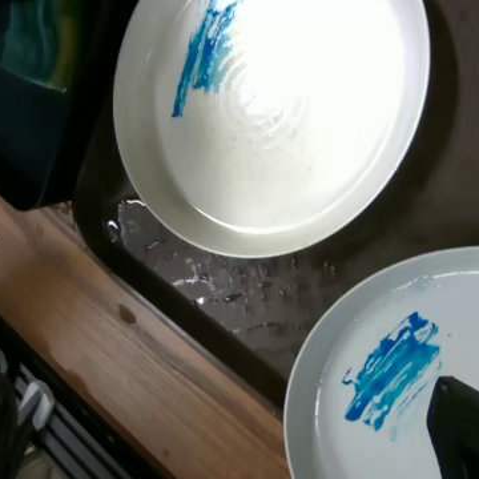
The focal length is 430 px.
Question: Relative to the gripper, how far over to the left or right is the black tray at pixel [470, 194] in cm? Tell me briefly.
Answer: 11.7 cm right, more or less.

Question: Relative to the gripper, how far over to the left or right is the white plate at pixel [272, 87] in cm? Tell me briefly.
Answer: 2.7 cm right, more or less.

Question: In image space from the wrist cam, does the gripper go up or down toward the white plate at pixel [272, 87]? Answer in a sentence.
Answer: Nudge it up.

